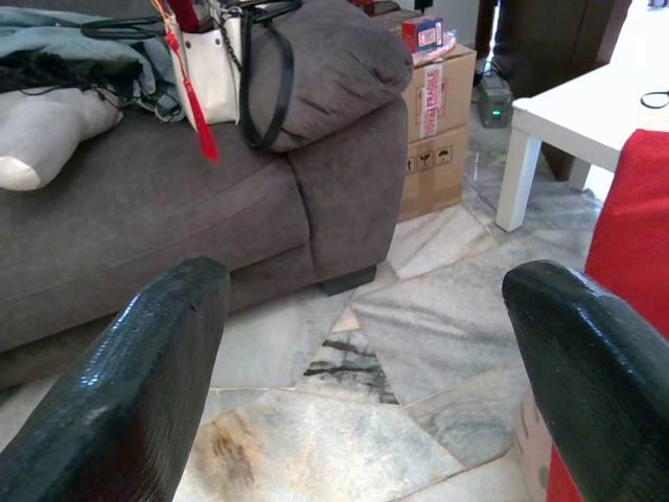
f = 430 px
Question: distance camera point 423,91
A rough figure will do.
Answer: 94 cm

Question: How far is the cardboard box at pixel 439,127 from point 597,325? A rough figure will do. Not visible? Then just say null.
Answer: 101 cm

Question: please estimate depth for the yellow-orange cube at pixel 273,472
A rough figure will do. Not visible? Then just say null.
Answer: null

